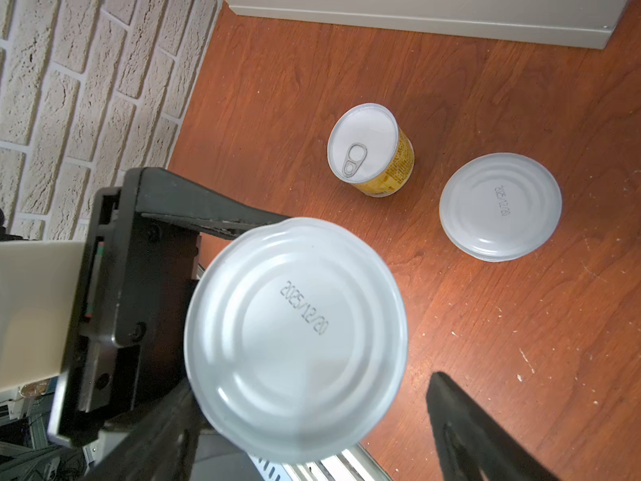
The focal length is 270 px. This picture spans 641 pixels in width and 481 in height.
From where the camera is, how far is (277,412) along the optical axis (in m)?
0.092

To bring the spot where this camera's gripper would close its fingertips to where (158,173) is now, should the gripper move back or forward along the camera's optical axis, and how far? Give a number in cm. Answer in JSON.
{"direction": "forward", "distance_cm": 1.9}

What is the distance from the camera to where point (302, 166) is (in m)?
0.382

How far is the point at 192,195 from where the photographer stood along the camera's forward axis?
0.113 m

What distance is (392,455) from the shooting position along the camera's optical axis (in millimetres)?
289

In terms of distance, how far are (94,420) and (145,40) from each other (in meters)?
0.655

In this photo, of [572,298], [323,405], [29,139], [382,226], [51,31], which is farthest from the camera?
[29,139]

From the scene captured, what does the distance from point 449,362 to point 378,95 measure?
0.288 meters

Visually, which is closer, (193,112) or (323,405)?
(323,405)

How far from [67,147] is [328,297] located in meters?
0.666

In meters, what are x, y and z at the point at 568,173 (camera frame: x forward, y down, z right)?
(0.229, -0.053, 0.207)

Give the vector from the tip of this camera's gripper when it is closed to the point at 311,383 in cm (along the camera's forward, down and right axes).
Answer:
(-0.3, -0.3, 0.0)

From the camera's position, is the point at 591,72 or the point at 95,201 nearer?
the point at 95,201

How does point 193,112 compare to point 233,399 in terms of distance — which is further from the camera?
point 193,112

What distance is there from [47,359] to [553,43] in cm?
39.3

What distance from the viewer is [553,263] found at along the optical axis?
0.231m

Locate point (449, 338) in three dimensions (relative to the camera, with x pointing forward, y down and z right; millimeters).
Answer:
(268, 89, 125)

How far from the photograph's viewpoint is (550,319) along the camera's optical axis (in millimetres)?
229

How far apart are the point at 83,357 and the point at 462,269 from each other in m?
0.283

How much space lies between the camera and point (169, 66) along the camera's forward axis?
571 mm

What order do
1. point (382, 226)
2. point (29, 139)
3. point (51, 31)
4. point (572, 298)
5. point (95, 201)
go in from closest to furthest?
point (95, 201), point (572, 298), point (382, 226), point (51, 31), point (29, 139)

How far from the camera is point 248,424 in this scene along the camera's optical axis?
0.091 metres

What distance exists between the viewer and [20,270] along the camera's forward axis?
0.086 metres

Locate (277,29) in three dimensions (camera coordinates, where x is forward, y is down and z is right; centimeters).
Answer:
(43.2, -32.2, -7.1)

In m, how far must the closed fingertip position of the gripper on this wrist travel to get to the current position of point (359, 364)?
0.019

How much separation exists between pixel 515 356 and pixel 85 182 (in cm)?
75.9

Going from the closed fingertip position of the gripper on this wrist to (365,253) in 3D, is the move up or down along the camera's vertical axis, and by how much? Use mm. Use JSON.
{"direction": "up", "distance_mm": 44}
